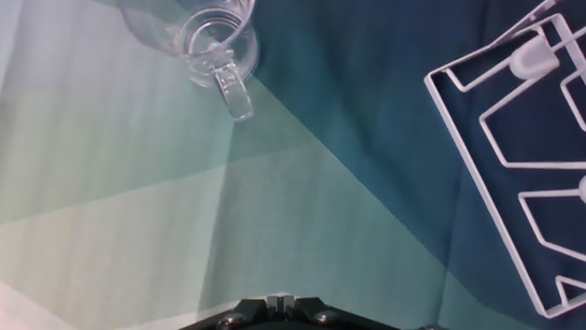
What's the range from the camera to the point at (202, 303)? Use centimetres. 42.8 cm
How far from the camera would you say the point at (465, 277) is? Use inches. 16.9 in
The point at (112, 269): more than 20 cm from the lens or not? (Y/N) Y
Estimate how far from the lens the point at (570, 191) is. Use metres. 0.431 m
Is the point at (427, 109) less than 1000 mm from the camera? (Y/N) Y
